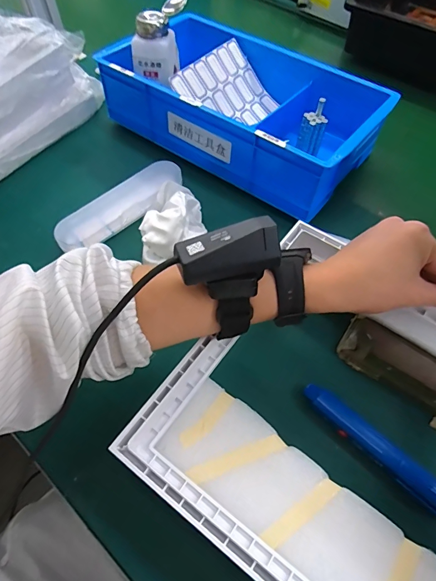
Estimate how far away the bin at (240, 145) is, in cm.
49.9
